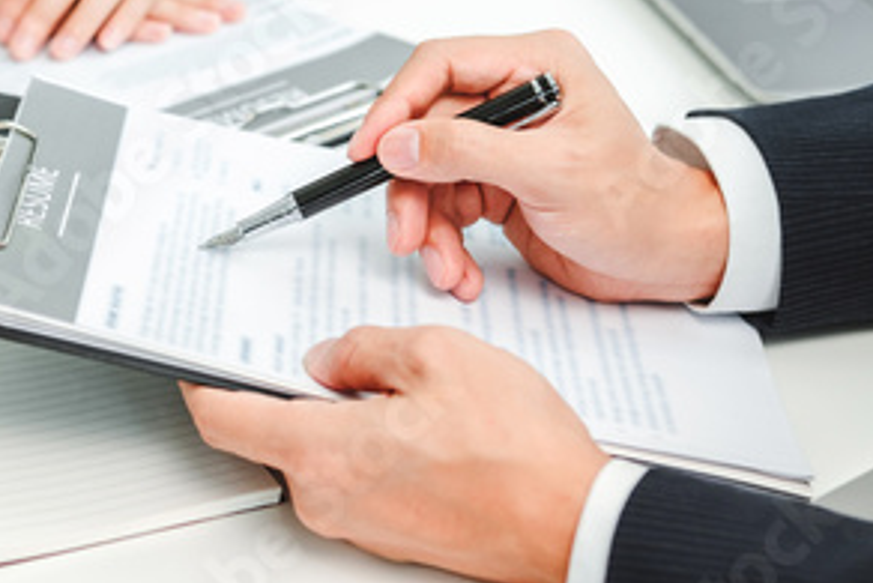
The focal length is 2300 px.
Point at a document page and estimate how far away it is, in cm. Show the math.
Pixel: (366, 285)
Edges: (37, 201), (784, 417)
Span in pixels = sqrt((784 - 37)^2 + (417 - 201)^2) = 778 px
Real span ≈ 26.9 cm
Depth = focal length * real span / span in pixels = 2300 * 26.9 / 778 = 79.5 cm
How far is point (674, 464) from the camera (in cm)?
75.2
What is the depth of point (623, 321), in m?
0.813
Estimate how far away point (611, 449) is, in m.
0.752
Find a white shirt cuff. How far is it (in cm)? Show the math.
Pixel: (739, 204)
Edges: (710, 118), (763, 309)
Span in pixels = sqrt((763 - 710)^2 + (309 - 118)^2) = 198 px
Real span ≈ 7.3 cm
Depth = focal length * real span / span in pixels = 2300 * 7.3 / 198 = 84.8 cm
